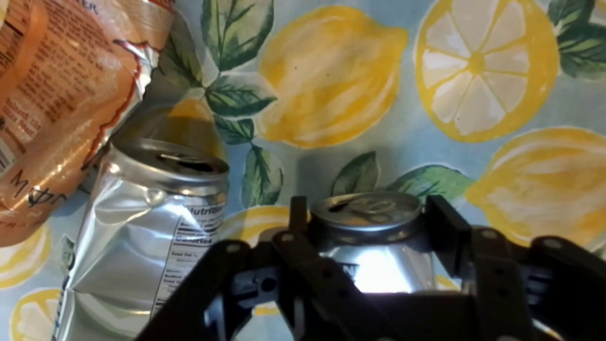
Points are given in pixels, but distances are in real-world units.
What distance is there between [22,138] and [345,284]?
6.77 inches

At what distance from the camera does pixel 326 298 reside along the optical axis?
0.280 feet

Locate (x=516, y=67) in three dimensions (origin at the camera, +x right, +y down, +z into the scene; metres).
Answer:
(0.107, -0.054, 0.177)

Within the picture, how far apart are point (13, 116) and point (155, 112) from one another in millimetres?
65

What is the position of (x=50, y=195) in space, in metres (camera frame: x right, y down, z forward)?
(-0.118, 0.010, 0.161)

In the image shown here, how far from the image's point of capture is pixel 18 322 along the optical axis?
0.218 metres

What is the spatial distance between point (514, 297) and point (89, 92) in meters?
0.183

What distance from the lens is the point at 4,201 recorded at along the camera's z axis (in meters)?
0.156

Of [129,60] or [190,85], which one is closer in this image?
[129,60]

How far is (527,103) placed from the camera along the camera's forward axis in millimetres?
180

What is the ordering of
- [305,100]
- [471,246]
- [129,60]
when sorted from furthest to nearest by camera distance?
[305,100] > [129,60] > [471,246]

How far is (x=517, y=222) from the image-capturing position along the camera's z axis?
0.193 meters

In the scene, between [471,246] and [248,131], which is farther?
[248,131]

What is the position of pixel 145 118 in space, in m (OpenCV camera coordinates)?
(-0.086, -0.030, 0.187)

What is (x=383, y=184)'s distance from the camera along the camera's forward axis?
0.190m

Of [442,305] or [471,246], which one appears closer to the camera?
[442,305]

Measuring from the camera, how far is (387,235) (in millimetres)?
147

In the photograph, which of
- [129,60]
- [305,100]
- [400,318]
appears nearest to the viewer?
[400,318]

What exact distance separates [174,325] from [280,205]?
114mm

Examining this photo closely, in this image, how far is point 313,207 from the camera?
0.170 metres

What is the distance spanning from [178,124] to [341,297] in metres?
0.139

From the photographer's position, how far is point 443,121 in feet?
0.599

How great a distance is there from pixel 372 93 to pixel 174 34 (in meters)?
0.106
